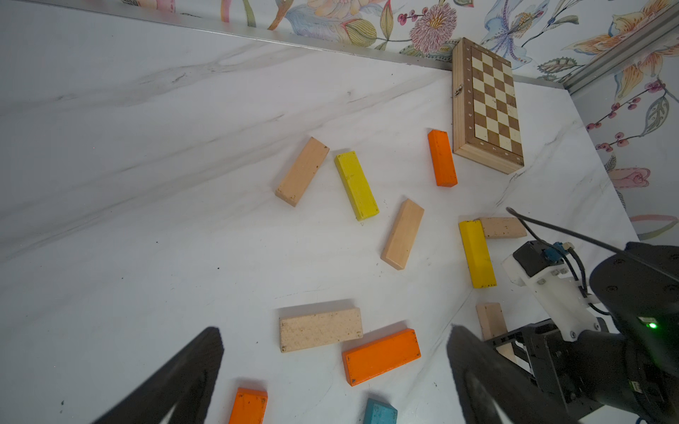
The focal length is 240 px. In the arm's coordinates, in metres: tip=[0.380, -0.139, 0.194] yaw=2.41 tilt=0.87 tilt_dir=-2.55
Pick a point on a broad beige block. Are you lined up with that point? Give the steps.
Broad beige block: pixel (314, 330)
Spot straight below the gripper: (290, 317)
Gap right in the picture: about 0.026 m
Gap up in the picture: about -0.013 m
Picture right, in the arm's axes = (cos(yaw), sin(yaw)) = (cos(2.41), sin(2.41)) = (-0.744, 0.668)
Picture up, in the arm's axes = (-sin(yaw), cos(yaw)) = (-0.668, -0.744)
Move = gap right * picture right + gap up * picture up = 0.026 * (-0.744, 0.668) + (-0.013) * (-0.668, -0.744) = (-0.011, 0.027) m
Goal = tip + move = (0.380, -0.139) + (-0.011, 0.027) = (0.369, -0.112) m
Length of the move = sqrt((-0.011)^2 + 0.027^2) = 0.029 m
Lined up (within 0.02 m)? 0.029 >= 0.02, so no
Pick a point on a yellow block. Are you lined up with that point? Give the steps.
Yellow block: pixel (352, 175)
Spot straight below the gripper: (290, 317)
Gap right in the picture: about 0.070 m
Gap up in the picture: about 0.161 m
Picture right, in the arm's axes = (cos(yaw), sin(yaw)) = (cos(2.41), sin(2.41)) = (-0.744, 0.668)
Picture up, in the arm's axes = (-sin(yaw), cos(yaw)) = (-0.668, -0.744)
Move = gap right * picture right + gap up * picture up = 0.070 * (-0.744, 0.668) + 0.161 * (-0.668, -0.744) = (-0.160, -0.073) m
Goal = tip + move = (0.380, -0.139) + (-0.160, -0.073) = (0.220, -0.212) m
Length of the move = sqrt((-0.160)^2 + (-0.073)^2) = 0.176 m
Lined up (within 0.02 m)? 0.176 >= 0.02, so no
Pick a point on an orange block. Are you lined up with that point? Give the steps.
Orange block: pixel (385, 354)
Spot straight below the gripper: (290, 317)
Gap right in the picture: about 0.106 m
Gap up in the picture: about -0.036 m
Picture right, in the arm's axes = (cos(yaw), sin(yaw)) = (cos(2.41), sin(2.41)) = (-0.744, 0.668)
Picture up, in the arm's axes = (-sin(yaw), cos(yaw)) = (-0.668, -0.744)
Move = gap right * picture right + gap up * picture up = 0.106 * (-0.744, 0.668) + (-0.036) * (-0.668, -0.744) = (-0.055, 0.098) m
Goal = tip + move = (0.380, -0.139) + (-0.055, 0.098) = (0.325, -0.041) m
Length of the move = sqrt((-0.055)^2 + 0.098^2) = 0.112 m
Lined up (within 0.02 m)? 0.112 >= 0.02, so no
